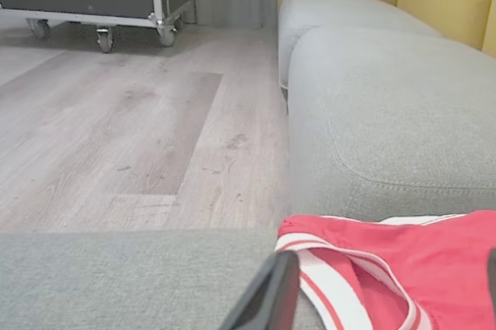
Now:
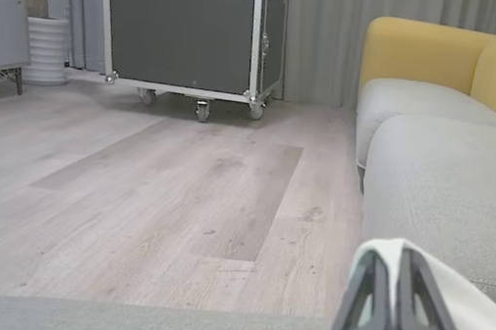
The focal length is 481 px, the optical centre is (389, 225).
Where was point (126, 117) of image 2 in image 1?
[17, 53]
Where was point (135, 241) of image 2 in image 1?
[40, 184]
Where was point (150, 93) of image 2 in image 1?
[43, 25]
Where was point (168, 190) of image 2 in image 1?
[73, 128]
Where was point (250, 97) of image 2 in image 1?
[157, 21]
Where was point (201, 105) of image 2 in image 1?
[102, 33]
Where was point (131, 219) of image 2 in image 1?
[33, 162]
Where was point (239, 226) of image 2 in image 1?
[156, 160]
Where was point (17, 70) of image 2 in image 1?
out of view
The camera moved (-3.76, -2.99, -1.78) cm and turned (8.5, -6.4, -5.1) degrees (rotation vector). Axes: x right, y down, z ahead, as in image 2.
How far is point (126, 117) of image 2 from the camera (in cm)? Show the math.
Same point in image 1: (17, 53)
Lens distortion: too large to triangulate
Depth ≈ 225.4 cm
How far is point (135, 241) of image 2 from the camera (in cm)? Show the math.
Same point in image 1: (40, 184)
Lens distortion: too large to triangulate
Depth ≈ 117.7 cm
